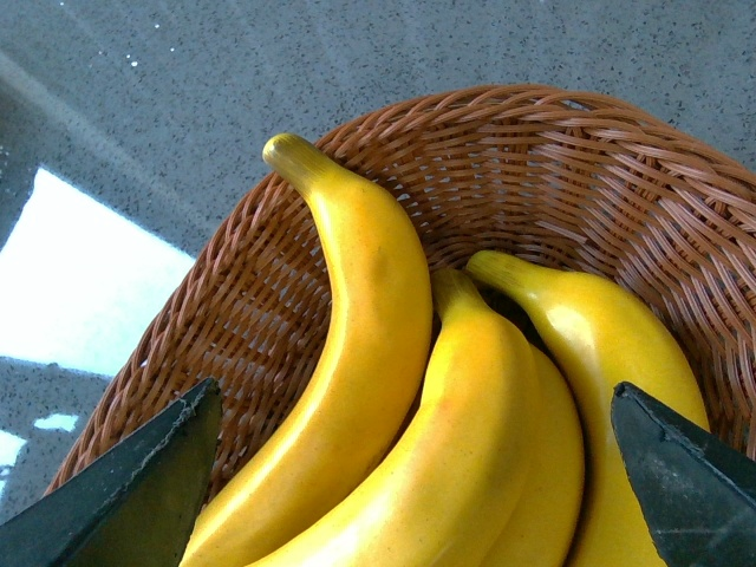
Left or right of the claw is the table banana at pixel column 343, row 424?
Left, I think.
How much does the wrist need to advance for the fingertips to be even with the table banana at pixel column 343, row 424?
About 37 mm.
